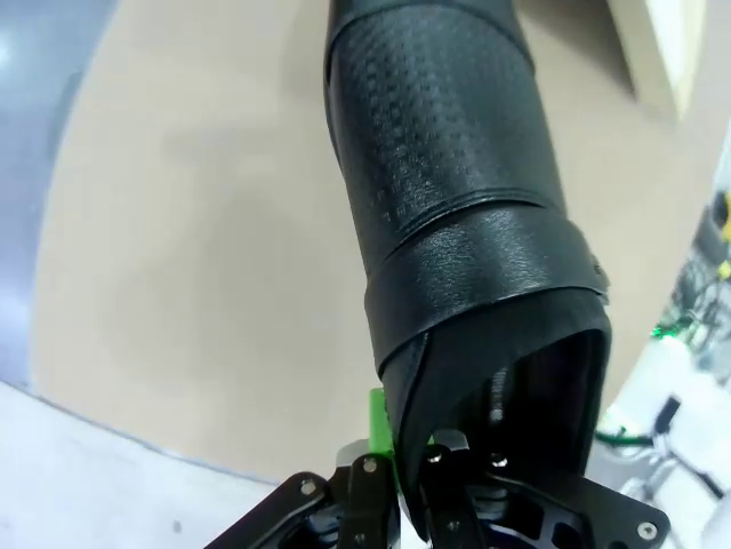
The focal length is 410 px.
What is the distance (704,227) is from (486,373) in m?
0.662

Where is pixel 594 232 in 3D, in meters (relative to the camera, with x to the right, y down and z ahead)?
(0.211, -0.046, 0.346)

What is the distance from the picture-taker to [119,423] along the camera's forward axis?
31.3 cm

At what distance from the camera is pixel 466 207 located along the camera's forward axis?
94 mm

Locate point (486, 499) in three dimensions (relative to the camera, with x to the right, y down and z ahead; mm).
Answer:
(30, 55, 93)

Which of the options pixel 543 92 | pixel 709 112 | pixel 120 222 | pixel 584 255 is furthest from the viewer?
pixel 709 112

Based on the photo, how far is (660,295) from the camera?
0.395m

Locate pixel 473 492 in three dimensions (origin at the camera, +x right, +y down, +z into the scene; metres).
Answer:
(0.026, 0.053, 0.093)

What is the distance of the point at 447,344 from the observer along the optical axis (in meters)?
0.089

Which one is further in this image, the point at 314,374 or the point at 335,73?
the point at 314,374

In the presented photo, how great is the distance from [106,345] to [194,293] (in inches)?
3.71

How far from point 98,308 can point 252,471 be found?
0.203 m

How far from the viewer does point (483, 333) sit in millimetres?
87

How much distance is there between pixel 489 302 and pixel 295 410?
29.0 cm

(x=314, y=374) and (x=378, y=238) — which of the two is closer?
(x=378, y=238)

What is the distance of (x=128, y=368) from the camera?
0.299 metres

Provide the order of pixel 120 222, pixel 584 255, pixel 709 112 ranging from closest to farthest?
pixel 584 255 < pixel 120 222 < pixel 709 112

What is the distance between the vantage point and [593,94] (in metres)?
0.301

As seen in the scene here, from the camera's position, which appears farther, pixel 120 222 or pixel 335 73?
pixel 120 222

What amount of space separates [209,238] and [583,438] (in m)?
0.261

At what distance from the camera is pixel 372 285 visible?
0.106 metres

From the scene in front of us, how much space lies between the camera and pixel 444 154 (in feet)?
0.320

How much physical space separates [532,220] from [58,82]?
4.560 ft
